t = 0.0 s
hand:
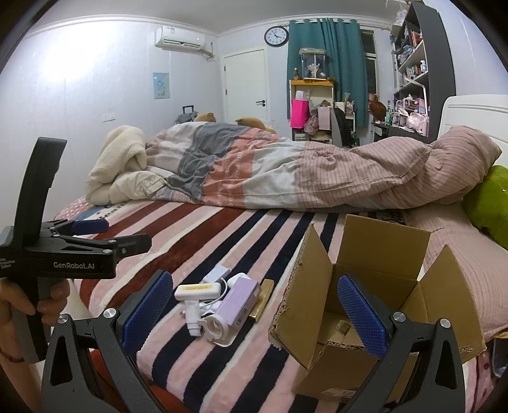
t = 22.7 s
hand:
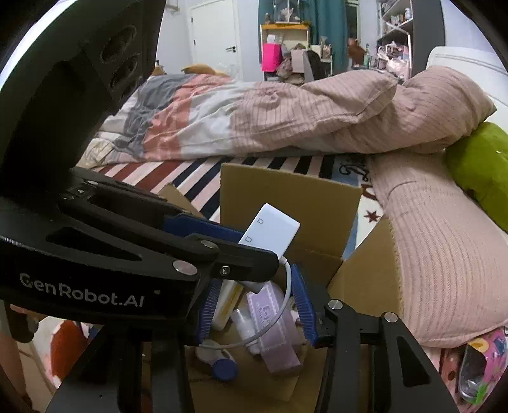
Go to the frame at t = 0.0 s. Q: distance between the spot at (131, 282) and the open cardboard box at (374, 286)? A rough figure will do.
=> 0.45 m
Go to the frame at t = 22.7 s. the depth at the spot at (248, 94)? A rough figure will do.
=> 0.49 m
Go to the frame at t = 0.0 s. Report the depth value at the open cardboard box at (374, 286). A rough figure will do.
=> 0.22 m
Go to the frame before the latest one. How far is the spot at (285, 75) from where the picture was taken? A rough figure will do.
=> 2.43 m
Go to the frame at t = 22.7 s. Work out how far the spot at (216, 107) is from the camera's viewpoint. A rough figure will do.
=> 0.49 m
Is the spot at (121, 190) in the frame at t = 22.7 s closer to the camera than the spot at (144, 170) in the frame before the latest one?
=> Yes
